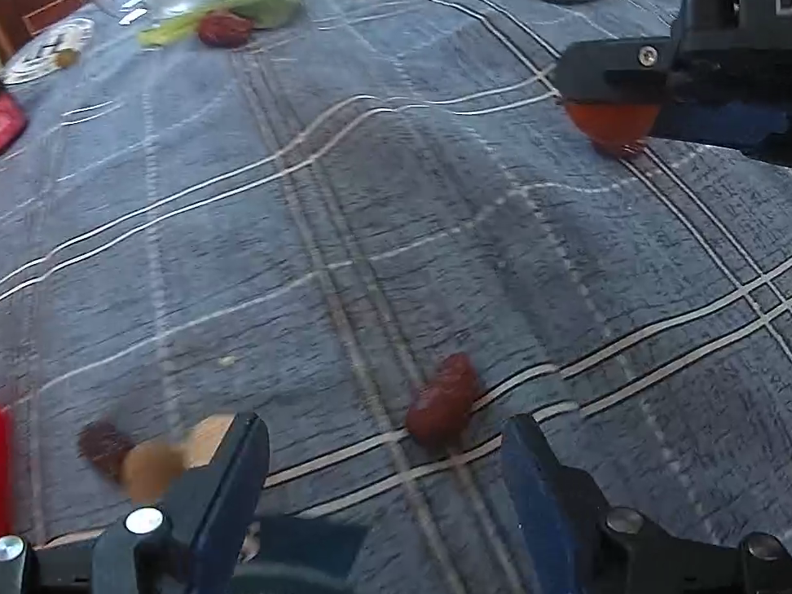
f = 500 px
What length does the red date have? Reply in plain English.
The longest visible dimension of the red date is 2.8 centimetres.
